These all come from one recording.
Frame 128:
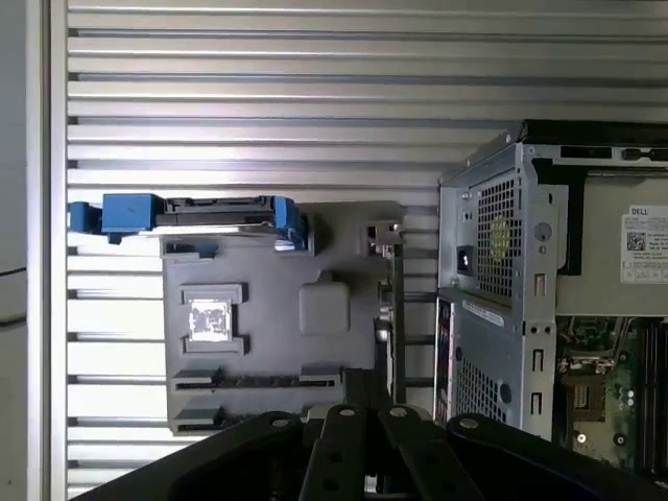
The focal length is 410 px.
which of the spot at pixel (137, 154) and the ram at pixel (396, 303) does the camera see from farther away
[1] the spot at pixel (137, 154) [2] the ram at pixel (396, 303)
[1] the spot at pixel (137, 154)
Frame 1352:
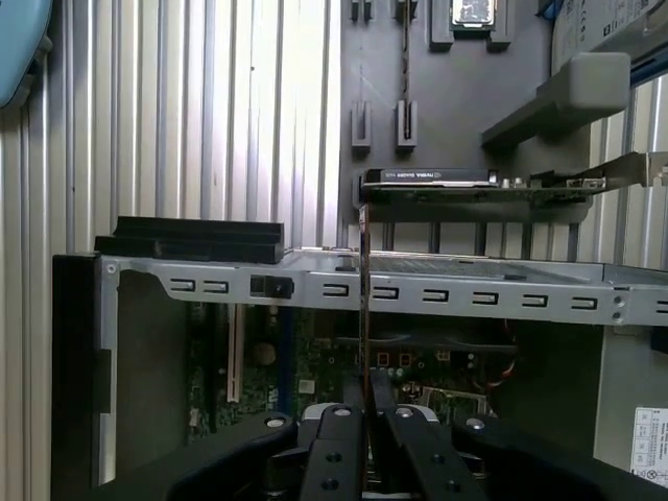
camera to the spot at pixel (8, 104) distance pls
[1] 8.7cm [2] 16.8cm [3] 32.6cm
[3] 32.6cm
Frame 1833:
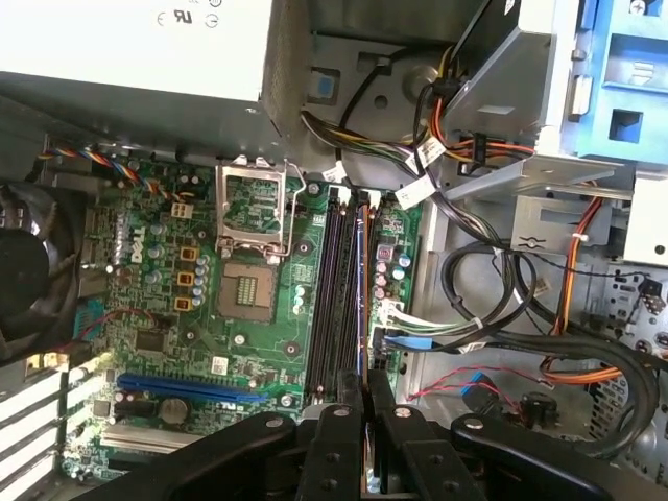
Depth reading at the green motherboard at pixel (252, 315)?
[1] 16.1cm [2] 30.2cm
[2] 30.2cm
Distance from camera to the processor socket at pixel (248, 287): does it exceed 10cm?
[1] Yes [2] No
[1] Yes
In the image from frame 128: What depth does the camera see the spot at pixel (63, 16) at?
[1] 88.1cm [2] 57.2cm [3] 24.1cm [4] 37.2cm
[4] 37.2cm
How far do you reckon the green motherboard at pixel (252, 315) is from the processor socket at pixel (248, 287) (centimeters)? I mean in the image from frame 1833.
2.0cm.
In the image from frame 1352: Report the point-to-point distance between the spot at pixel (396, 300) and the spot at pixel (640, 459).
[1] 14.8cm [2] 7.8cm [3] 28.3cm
[1] 14.8cm
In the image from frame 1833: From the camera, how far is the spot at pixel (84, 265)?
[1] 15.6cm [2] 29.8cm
[2] 29.8cm
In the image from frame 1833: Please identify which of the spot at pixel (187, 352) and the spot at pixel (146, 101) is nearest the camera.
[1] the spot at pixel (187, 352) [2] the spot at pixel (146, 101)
[2] the spot at pixel (146, 101)
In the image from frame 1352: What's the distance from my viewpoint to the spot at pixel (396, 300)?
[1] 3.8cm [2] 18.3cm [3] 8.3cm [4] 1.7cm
[2] 18.3cm
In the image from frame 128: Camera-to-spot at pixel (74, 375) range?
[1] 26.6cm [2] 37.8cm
[2] 37.8cm
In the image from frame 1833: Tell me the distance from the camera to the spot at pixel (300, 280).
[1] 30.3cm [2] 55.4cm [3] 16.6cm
[1] 30.3cm
